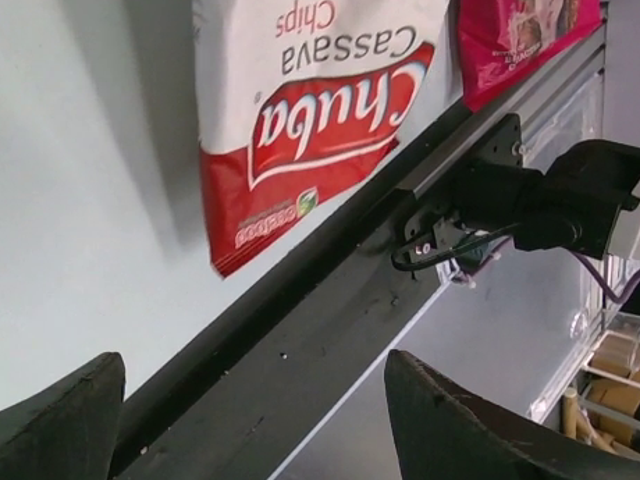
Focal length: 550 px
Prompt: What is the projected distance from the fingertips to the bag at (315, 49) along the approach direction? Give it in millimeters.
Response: around 184 mm

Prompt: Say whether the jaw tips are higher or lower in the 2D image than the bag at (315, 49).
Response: lower

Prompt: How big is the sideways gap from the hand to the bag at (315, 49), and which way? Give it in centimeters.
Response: 3.0 cm right

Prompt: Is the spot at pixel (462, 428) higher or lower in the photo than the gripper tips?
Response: lower

